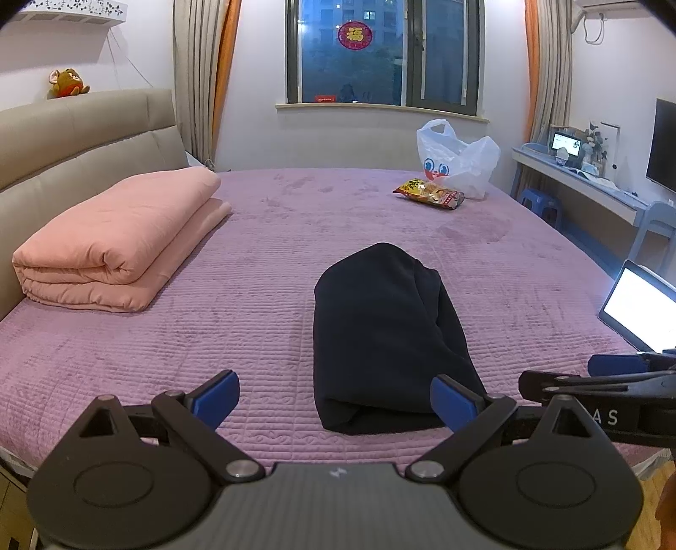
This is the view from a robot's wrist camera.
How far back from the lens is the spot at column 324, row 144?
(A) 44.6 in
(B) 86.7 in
B
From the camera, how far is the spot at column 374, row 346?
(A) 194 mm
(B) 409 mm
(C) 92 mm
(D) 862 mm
B
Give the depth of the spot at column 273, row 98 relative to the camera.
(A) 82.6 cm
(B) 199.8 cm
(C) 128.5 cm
B
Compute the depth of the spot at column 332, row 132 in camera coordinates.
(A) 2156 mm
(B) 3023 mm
A
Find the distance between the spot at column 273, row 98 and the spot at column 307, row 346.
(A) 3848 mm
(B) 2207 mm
B
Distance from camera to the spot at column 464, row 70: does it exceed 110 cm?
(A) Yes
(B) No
A
